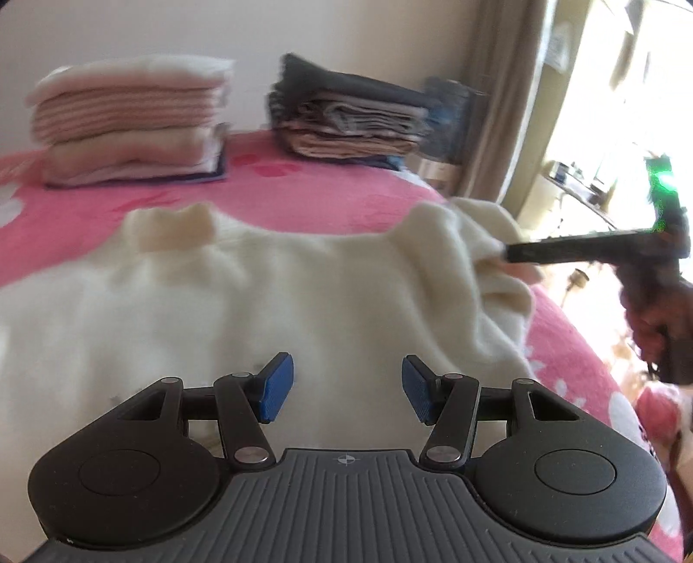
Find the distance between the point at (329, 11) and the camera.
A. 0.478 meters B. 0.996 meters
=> B
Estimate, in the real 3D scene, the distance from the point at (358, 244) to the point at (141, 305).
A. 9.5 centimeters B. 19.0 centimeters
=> B
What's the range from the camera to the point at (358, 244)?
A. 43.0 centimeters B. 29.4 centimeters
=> B
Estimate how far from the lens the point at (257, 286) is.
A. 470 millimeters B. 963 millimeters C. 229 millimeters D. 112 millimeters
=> C
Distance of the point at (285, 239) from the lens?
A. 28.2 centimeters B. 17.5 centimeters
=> A
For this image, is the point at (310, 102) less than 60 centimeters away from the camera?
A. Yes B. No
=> A
